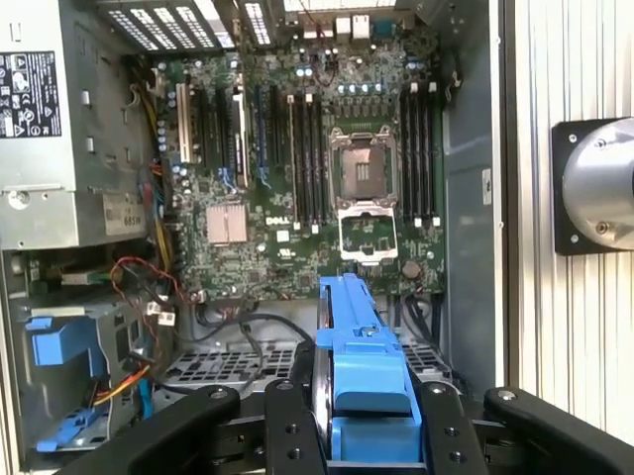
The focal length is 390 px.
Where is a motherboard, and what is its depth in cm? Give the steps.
Location: (298, 178)
Opposite edges: (164, 171), (439, 157)
Size in pixels = √((439 - 164)² + (171 - 157)²) = 275 px
Actual size ≈ 31.3 cm
Depth = focal length · actual size / size in pixels = 390 · 31.3 / 275 = 44.4 cm
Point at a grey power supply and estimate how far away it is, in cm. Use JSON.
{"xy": [45, 119], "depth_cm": 29.9}
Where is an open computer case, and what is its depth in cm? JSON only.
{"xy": [475, 198], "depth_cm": 36.2}
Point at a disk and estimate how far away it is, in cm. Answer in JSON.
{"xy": [359, 380], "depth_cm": 9.9}
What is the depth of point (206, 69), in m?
0.441
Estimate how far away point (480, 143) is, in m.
0.346
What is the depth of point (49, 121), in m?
0.299
